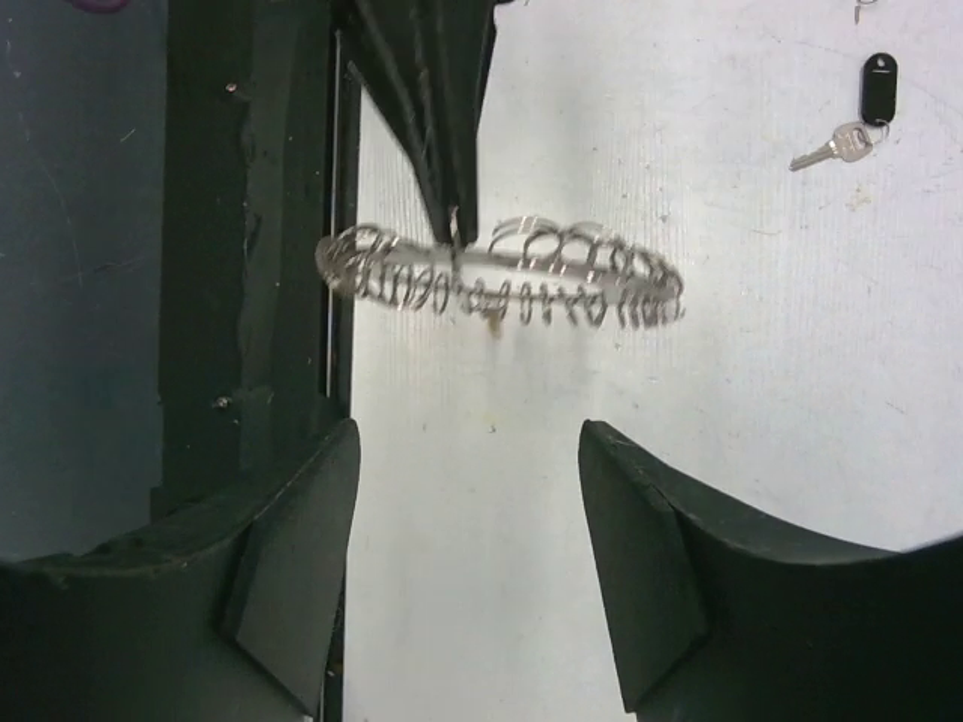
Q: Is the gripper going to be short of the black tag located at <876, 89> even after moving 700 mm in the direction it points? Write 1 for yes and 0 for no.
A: 0
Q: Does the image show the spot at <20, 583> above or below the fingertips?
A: Below.
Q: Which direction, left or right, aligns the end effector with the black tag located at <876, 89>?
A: Right.
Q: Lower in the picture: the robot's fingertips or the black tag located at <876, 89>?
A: The robot's fingertips.
